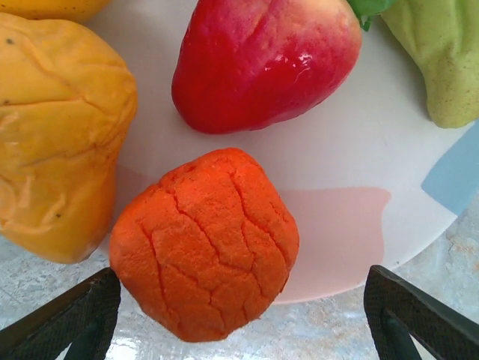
**Going from the bottom of the image toward the top, which do you get to later: the smooth yellow toy fruit at <69, 100> or the wrinkled orange toy fruit at <203, 245>?**
the smooth yellow toy fruit

**Switching this landscape shot to portrait by rotating it 90 degrees to the right, is the smooth yellow toy fruit at <69, 100> above or below the wrinkled orange toy fruit at <203, 245>?**
above

**Suppose the robot is aiming for the wrinkled orange toy fruit at <203, 245> but is positioned above the smooth yellow toy fruit at <69, 100> by mistake. To fix this, should it move right or left?**
right

